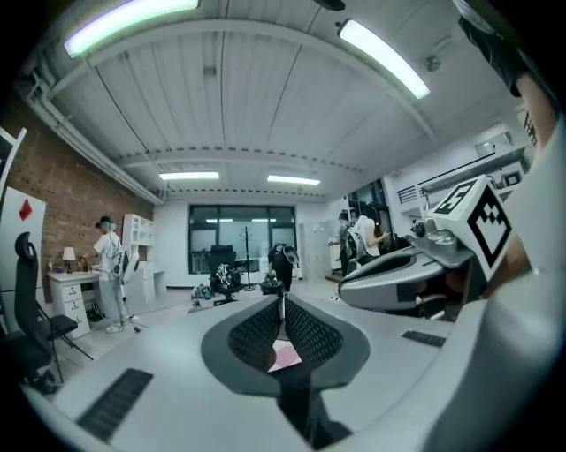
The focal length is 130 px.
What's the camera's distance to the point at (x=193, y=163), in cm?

236.8 centimeters from the camera.

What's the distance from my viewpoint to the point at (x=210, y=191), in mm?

3782 millimeters or so.

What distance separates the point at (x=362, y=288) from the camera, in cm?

Roughly 10.7 centimeters.

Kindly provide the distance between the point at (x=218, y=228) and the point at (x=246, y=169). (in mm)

Roughly 2041 millimeters in a straight line.

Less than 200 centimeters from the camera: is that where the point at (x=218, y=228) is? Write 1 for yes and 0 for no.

0

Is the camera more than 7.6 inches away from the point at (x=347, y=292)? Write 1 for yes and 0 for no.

0

